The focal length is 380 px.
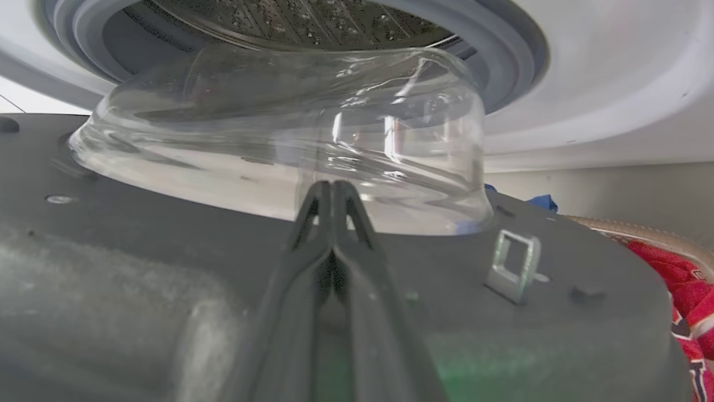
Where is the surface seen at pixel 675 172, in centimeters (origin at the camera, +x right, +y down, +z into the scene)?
(40.0, -3.7, 50.1)

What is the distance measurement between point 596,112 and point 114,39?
0.365 meters

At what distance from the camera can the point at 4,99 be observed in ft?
1.134

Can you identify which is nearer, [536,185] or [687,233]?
[687,233]

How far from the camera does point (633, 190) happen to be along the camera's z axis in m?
0.535

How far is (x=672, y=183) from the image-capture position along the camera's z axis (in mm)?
503

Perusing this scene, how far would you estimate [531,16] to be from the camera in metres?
0.185

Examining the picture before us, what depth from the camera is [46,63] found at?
27.7 cm

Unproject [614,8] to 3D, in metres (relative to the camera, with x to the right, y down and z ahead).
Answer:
(0.113, -0.084, 0.168)

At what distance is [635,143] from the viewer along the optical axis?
0.365 m

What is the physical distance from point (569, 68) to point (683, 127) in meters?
0.128

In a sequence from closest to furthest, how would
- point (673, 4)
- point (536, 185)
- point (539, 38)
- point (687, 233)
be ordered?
point (673, 4)
point (539, 38)
point (687, 233)
point (536, 185)

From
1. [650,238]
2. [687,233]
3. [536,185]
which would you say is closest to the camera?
[650,238]

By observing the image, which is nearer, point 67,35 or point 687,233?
point 67,35

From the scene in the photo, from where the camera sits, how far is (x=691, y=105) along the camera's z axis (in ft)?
0.795

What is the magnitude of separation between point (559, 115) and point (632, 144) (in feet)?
0.332

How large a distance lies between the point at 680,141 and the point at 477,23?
0.926 ft

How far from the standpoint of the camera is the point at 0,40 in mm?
233

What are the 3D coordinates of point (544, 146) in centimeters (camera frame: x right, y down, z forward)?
(18.5, -5.5, 39.3)

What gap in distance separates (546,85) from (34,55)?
1.247 ft

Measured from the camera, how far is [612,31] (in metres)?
0.190

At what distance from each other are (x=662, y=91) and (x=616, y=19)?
8.8 cm

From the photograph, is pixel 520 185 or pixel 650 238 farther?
pixel 520 185
